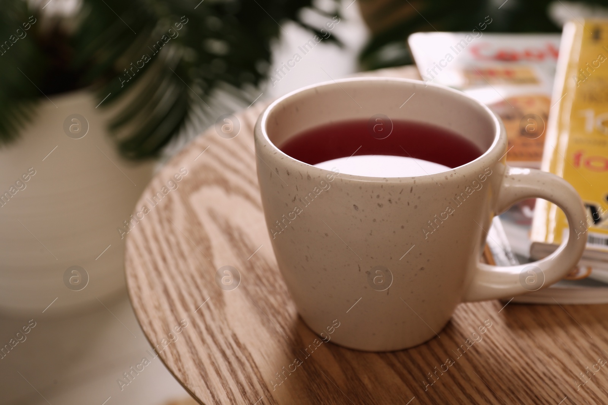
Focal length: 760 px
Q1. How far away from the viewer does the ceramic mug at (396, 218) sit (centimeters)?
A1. 25.4 cm.

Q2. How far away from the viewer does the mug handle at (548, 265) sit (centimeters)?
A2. 28.7 cm.

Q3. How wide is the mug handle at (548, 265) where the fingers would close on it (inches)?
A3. 1.4 in.

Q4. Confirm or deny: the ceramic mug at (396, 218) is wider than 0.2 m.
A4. Nope.

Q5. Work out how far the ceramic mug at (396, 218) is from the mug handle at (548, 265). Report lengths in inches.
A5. 2.8 in.

